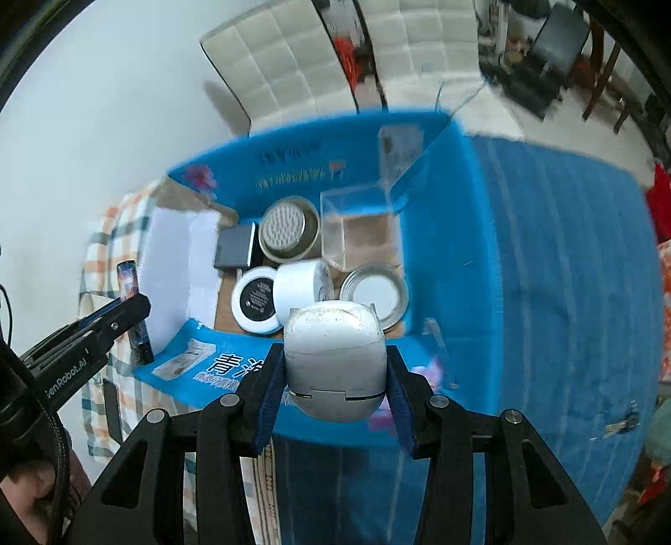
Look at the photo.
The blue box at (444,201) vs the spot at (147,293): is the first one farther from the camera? no
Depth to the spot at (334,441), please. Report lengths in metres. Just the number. 0.163
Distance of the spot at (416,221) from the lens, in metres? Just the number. 0.257
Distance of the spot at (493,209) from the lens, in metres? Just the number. 0.257
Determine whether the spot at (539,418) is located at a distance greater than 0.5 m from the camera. no
